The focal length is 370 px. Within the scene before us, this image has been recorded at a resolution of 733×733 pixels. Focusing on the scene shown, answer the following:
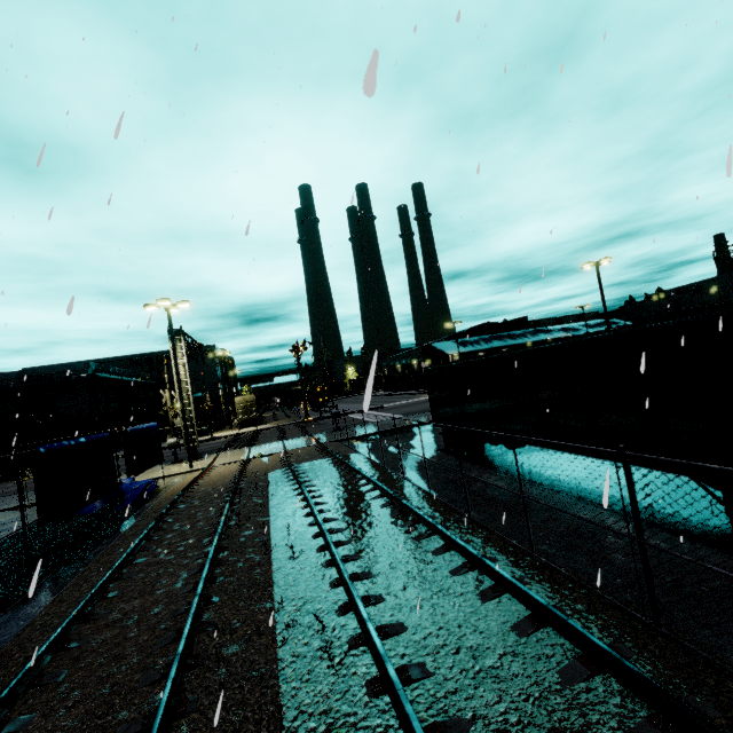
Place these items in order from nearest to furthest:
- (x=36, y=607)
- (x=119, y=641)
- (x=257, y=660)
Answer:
(x=257, y=660)
(x=119, y=641)
(x=36, y=607)

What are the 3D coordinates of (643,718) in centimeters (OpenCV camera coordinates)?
(240, 305, 317)

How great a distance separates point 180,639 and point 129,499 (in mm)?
13049

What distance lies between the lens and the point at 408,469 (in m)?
13.7

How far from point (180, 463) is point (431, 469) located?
18317 mm

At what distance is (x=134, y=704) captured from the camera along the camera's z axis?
4316mm

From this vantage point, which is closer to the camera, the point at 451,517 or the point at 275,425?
the point at 451,517

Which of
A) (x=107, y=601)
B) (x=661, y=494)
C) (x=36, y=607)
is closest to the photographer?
(x=107, y=601)

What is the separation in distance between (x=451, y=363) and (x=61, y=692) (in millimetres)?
13232

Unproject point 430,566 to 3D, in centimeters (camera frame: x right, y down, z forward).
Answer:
(110, 345, 632)

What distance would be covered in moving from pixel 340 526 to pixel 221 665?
4.24m

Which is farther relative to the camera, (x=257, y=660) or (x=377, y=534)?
(x=377, y=534)

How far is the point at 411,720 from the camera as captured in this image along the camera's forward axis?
3311mm

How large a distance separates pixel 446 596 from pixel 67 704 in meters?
5.00

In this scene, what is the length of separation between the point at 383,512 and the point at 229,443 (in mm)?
26797

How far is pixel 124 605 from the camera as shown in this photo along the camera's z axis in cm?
671

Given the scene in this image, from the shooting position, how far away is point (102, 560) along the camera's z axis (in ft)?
30.5

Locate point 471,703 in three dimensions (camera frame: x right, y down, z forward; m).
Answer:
(1.04, 3.35, 3.64)

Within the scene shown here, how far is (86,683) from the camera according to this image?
483cm

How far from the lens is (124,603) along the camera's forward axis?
6793 millimetres

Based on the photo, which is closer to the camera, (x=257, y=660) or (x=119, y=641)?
(x=257, y=660)

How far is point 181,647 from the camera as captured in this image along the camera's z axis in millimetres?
4855

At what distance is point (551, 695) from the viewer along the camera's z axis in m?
3.59
